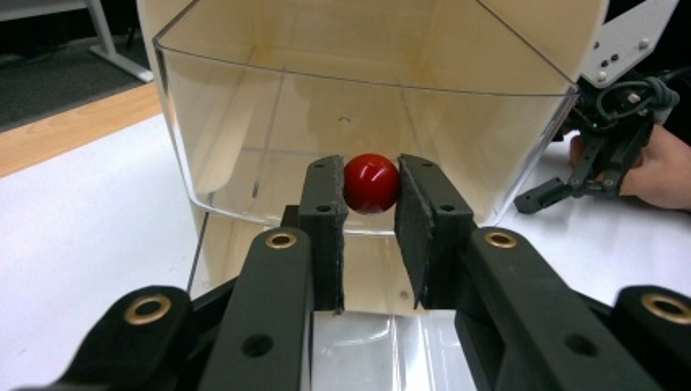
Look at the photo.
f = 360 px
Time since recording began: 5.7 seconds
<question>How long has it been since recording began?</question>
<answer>5.7 seconds</answer>
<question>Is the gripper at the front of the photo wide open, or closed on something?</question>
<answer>Closed on something</answer>
<question>Check whether the distance from the camera to point (x=56, y=241) exceeds 500 millimeters.</question>
<answer>no</answer>
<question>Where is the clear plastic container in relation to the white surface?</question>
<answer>The clear plastic container is on the white surface.</answer>
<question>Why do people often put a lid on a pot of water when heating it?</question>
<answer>A lid keeps the heat in, so the water boils sooner.</answer>
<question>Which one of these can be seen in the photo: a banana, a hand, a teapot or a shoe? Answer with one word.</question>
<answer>Hand</answer>
